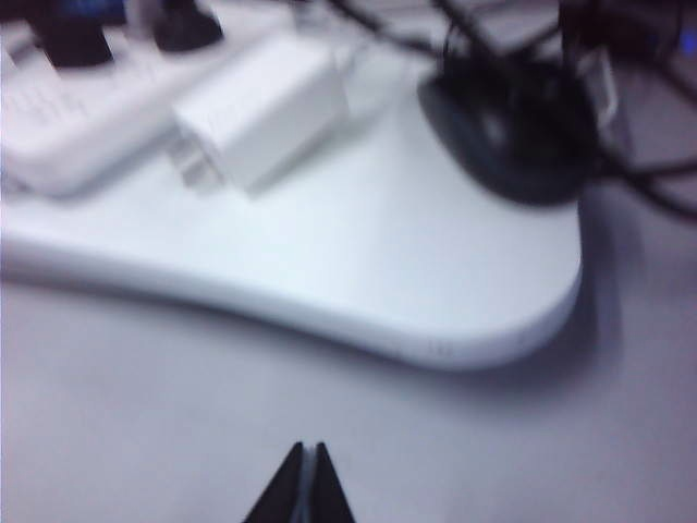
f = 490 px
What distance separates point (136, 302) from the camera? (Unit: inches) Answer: Approximately 10.4 inches.
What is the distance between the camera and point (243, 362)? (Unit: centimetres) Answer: Approximately 23.3 centimetres.
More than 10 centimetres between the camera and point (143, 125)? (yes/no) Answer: Yes.
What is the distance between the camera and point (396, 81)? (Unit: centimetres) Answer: Approximately 30.6 centimetres.
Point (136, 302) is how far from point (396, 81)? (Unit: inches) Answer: Approximately 7.8 inches.
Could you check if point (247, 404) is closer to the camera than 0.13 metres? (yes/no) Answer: No.
